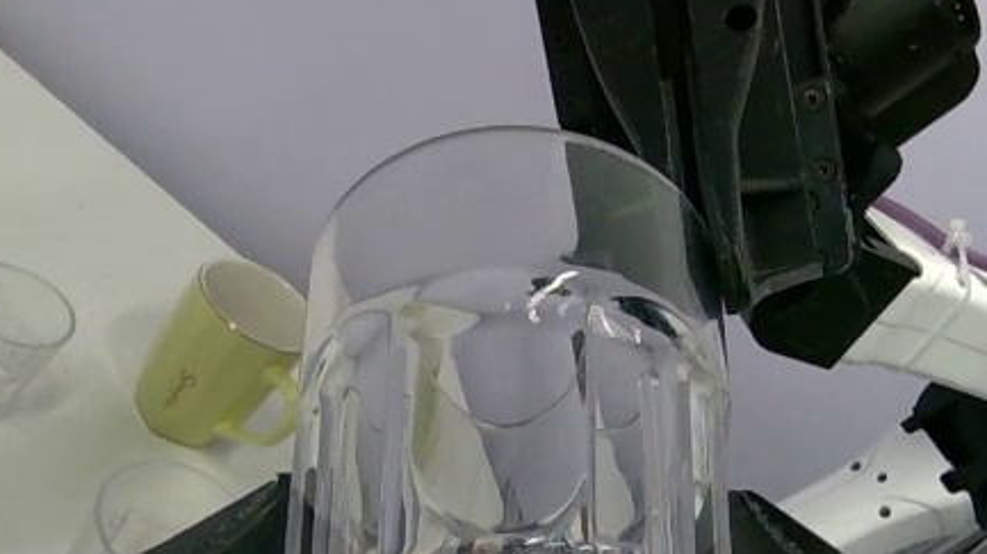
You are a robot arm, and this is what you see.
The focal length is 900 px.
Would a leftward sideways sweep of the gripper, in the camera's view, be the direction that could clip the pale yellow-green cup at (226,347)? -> yes
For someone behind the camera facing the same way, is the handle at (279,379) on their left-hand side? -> yes
